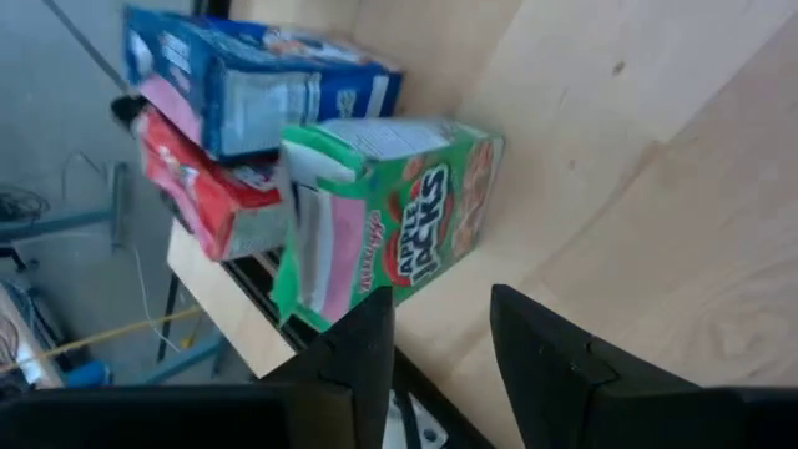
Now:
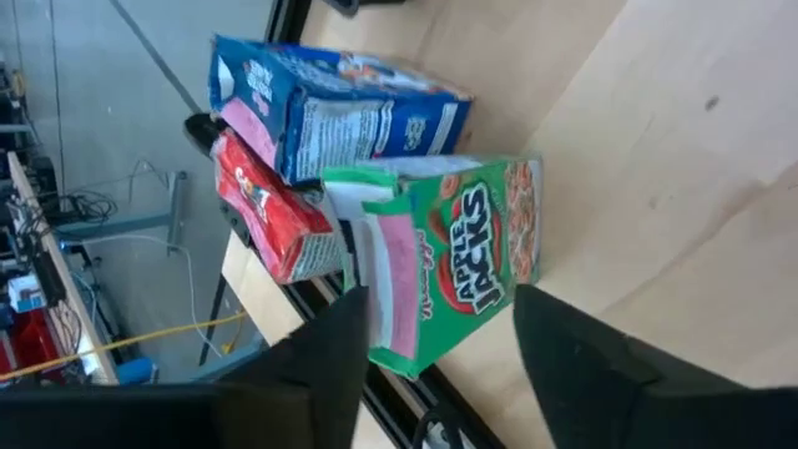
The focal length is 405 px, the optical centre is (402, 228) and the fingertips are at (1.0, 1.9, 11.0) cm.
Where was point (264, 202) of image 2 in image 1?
[193, 181]
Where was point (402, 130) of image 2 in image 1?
[332, 103]
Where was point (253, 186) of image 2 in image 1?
[180, 165]
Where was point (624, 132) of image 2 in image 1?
[543, 101]
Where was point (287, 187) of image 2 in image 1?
[214, 163]
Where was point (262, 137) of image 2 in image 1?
[184, 113]
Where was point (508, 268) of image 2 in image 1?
[449, 243]
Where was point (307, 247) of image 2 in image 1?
[240, 224]
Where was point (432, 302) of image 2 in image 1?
[373, 276]
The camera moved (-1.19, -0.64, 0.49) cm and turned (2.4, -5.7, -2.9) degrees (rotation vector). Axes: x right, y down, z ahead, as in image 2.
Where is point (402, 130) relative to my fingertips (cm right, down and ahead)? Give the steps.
Match in image 1: (332, 103)
Lens distortion: small
Corrected for the turn = (332, 103) rotated by (-2.4, 5.7, 2.9) degrees = (379, 120)
Disparity in x = 379 - 402 = -23 px
Pixels from centre = 379 - 402 = -23 px
Depth = (focal length · move right - pixels from centre · move ahead) / disparity = (405 · (-1.19) - (-23) · 0.49) / (-23) = (-481.95 - (-11.27)) / (-23) = -470.68 / (-23) = 20.5 cm
Right of the camera = (x - centre x) · depth / focal length = (402 - 402) · 20.5 / 405 = 0.0 cm
Down from the camera = (y - centre y) · depth / focal length = (130 - 228) · 20.5 / 405 = -5.0 cm
Offset = (right, down, depth) - fingertips = (0.0, -5.0, 20.5) - (1.0, 1.9, 11.0) = (-1.0, -6.9, 9.5) cm
If I closed now, would that point be between the fingertips? no
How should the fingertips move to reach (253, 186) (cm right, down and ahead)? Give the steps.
Match in image 1: (180, 165)
Lens distortion: small, but there's too little parallax to triangulate reliably
Depth by eye ≈ 19.3 cm
Right of the camera = (x - centre x) · depth / focal length = (253 - 402) · 19.3 / 405 = -7.1 cm
Down from the camera = (y - centre y) · depth / focal length = (186 - 228) · 19.3 / 405 = -2.0 cm
Offset = (right, down, depth) - fingertips = (-7.1, -2.0, 19.3) - (1.0, 1.9, 11.0) = (-8.1, -3.9, 8.3) cm
If I closed now, would that point be between the fingertips? no
